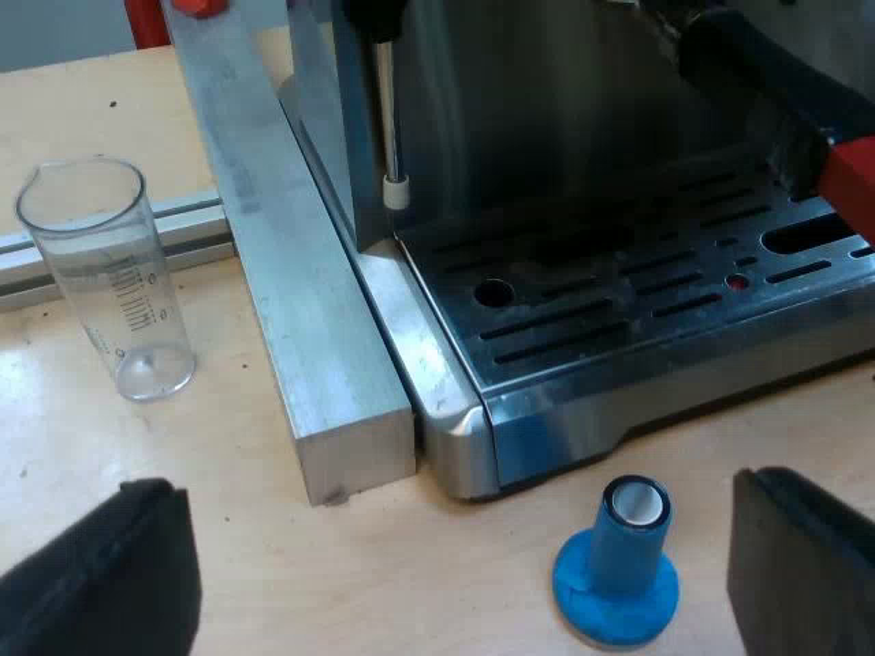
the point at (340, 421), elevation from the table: 2 inches
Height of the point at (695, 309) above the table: 2 inches
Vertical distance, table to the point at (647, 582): 1 inch
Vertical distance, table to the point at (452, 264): 2 inches
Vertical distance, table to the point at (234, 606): 0 inches
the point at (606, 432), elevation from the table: 1 inch
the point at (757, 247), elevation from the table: 2 inches
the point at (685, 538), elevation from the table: 0 inches
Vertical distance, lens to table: 13 inches
